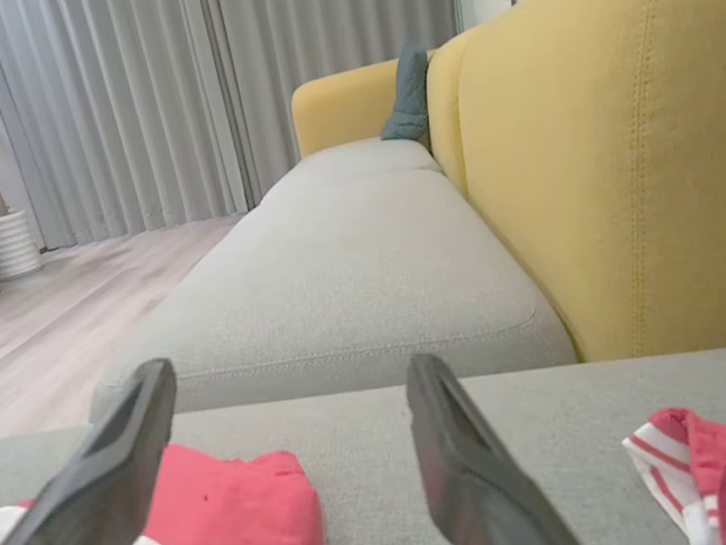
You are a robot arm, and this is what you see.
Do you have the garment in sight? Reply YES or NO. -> YES
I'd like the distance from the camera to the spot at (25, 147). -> Somewhere near 3.723 m.
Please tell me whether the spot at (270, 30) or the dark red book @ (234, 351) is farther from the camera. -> I can't see the dark red book here.
